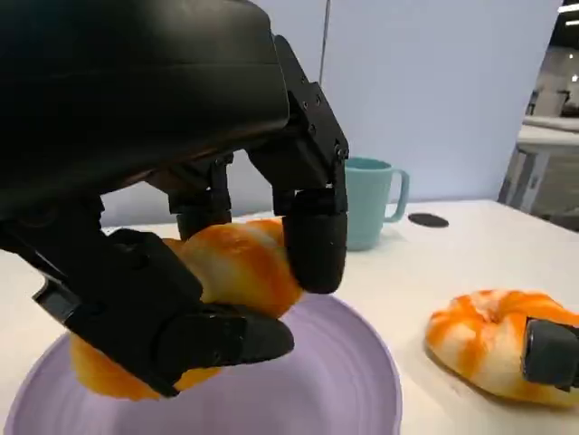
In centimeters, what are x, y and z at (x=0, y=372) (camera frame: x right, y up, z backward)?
(-17.4, -9.1, -20.8)

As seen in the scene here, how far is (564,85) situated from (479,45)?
97.26 inches

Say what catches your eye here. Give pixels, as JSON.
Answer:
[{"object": "bread", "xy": [232, 271]}]

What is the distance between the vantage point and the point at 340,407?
0.200m

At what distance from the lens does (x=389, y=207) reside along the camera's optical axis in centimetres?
53.7

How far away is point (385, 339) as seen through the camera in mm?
264

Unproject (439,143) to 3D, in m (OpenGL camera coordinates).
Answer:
(0.222, 0.116, -0.545)

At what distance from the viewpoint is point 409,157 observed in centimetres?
54.3

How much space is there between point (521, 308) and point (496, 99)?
412mm

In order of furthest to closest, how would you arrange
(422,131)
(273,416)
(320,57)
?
(422,131), (320,57), (273,416)

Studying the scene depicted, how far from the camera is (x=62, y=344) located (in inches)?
8.13

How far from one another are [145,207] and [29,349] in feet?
0.831

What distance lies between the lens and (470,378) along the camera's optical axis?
0.224m

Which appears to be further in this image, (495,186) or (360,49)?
(495,186)

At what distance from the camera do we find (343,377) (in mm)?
219

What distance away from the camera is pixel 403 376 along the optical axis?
0.758 ft

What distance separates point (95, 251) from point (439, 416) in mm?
209

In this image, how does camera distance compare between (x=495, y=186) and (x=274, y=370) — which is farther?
(x=495, y=186)
